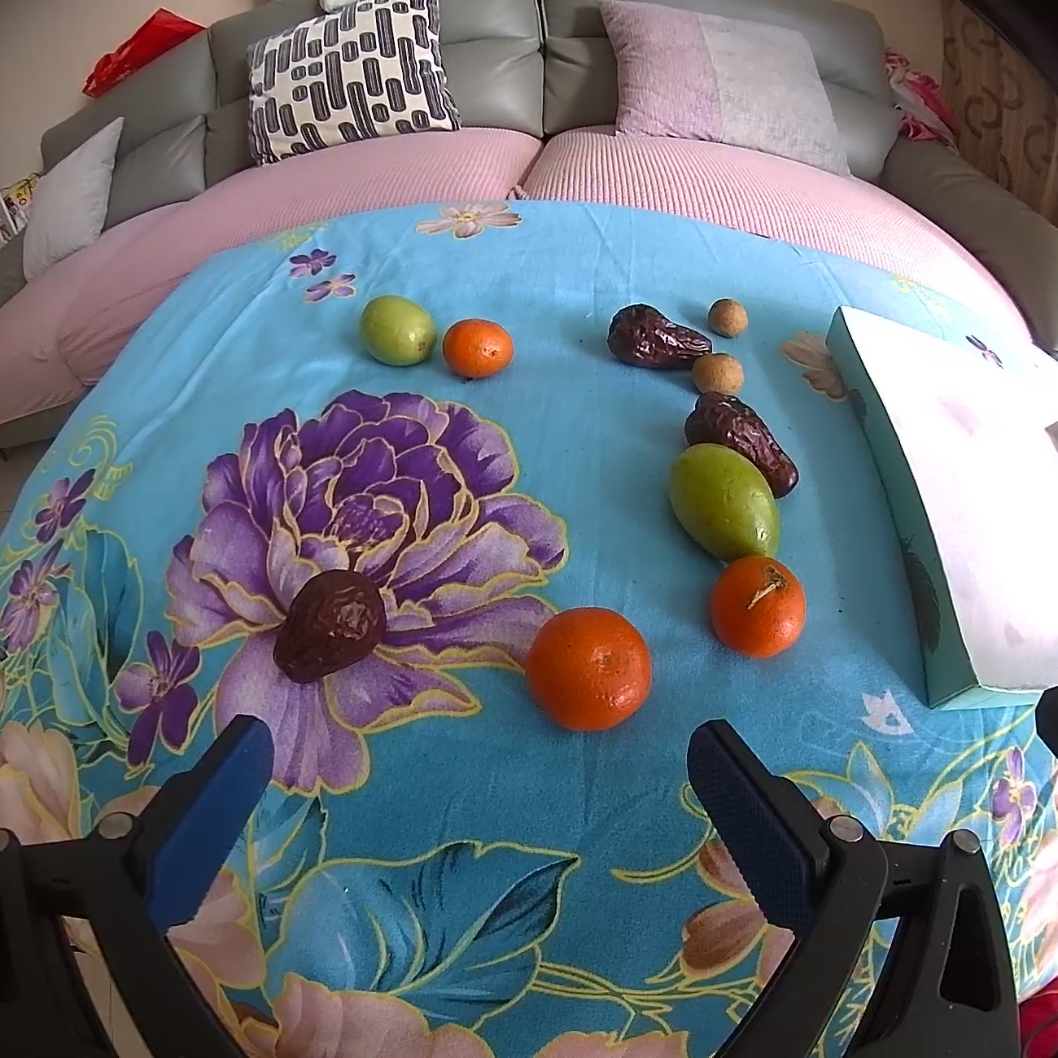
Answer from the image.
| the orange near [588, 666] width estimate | 0.036 m. |
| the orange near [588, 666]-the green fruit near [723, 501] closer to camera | The orange. |
